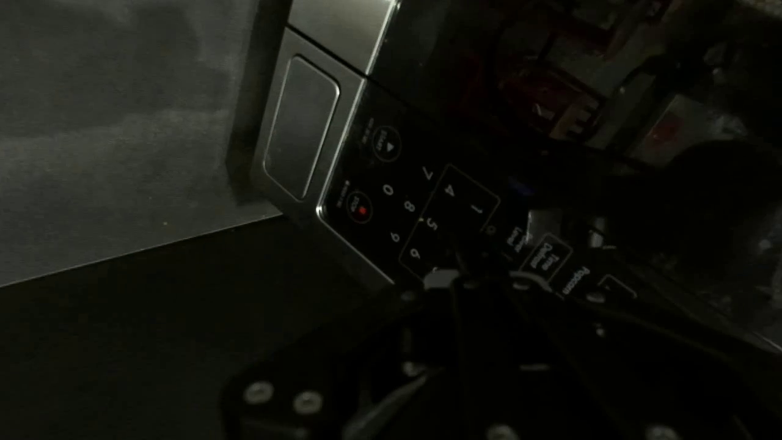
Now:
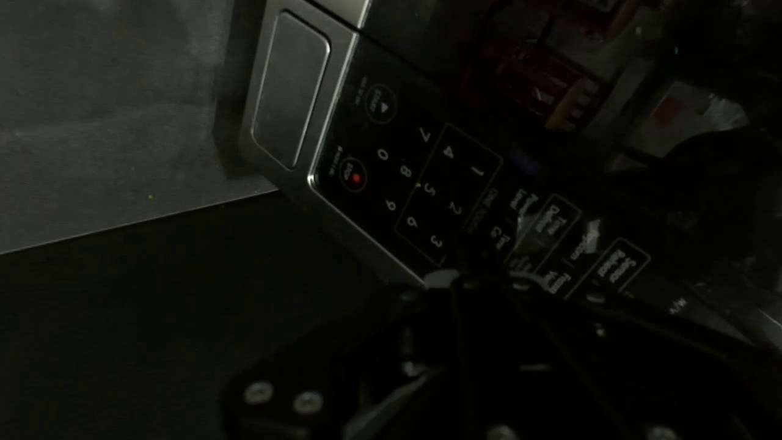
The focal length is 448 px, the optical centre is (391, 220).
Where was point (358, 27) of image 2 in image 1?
[366, 73]
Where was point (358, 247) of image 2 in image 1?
[364, 275]
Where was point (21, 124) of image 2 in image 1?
[51, 160]
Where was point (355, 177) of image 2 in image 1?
[362, 209]
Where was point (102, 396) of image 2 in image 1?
[119, 418]
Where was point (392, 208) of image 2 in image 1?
[396, 239]
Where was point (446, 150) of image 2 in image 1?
[447, 189]
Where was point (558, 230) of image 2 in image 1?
[551, 266]
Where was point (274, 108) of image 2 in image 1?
[286, 143]
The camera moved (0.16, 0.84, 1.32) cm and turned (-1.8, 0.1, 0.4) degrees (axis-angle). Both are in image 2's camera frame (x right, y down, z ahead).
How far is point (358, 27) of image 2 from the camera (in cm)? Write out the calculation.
Same point in image 1: (366, 73)
Lens distortion: small
With the camera's turn undone = (366, 73) rotated by (1.8, -0.1, -0.4) degrees = (364, 57)
Parallax in y = 57 − 27 = 30 px
Pixels from centre = 57 − 220 = -163 px
Depth = (focal length × move down − pixels from centre × move ahead) / parallax = (448 × 0.84 − (-163) × 1.32) / 30 = (376.32 − (-215.16)) / 30 = 591.48 / 30 = 19.7 cm
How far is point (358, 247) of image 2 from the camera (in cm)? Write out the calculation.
Same point in image 1: (364, 275)
Lens distortion: small
With the camera's turn undone = (364, 275) rotated by (1.8, -0.1, -0.4) degrees = (364, 261)
Parallax in y = 261 − 247 = 14 px
Pixels from centre = 261 − 220 = 41 px
Depth = (focal length × move down − pixels from centre × move ahead) / parallax = (448 × 0.84 − 41 × 1.32) / 14 = (376.32 − 54.12) / 14 = 322.2 / 14 = 23.0 cm
